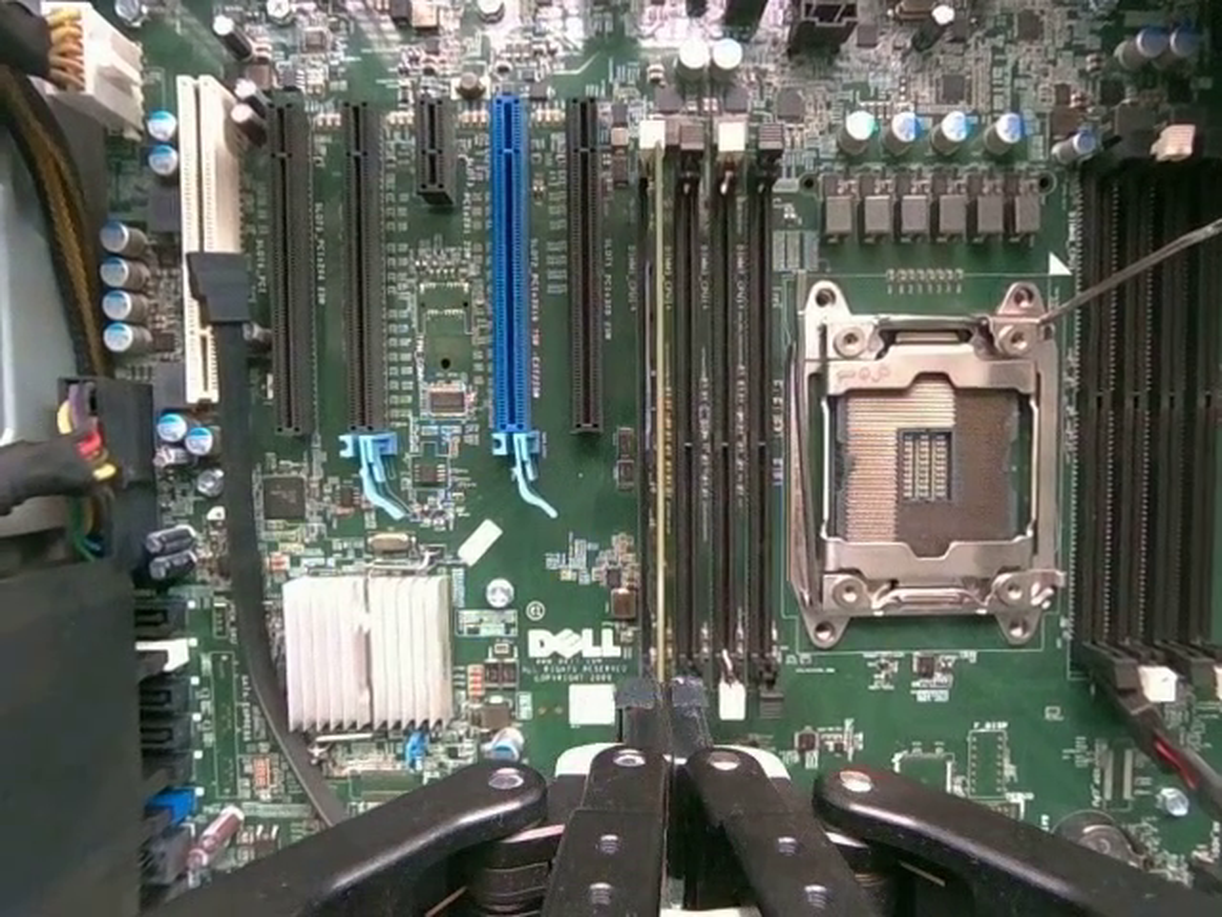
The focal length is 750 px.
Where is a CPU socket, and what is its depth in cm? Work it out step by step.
Position in the image: (923, 415)
Edges: (922, 316), (927, 614)
Size in the image = sqrt((927 - 922)^2 + (614 - 316)^2) = 298 px
Actual size: about 8.4 cm
Depth = focal length * actual size / size in the image = 750 * 8.4 / 298 = 21.1 cm
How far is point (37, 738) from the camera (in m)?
0.16
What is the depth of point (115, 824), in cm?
18.5
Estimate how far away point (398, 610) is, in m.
0.21
